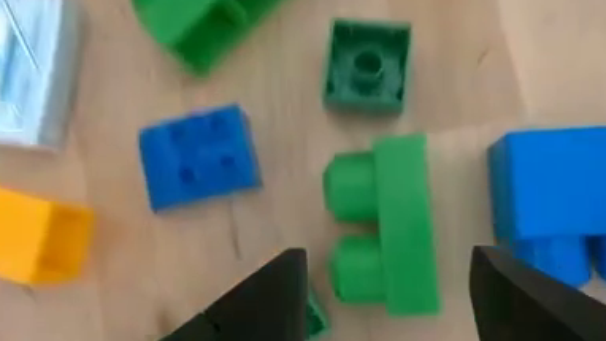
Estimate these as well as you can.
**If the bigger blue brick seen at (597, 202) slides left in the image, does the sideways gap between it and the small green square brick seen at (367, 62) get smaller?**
yes

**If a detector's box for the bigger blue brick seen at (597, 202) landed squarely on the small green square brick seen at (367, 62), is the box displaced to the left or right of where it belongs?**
left

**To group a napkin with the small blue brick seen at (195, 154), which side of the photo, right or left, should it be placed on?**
left

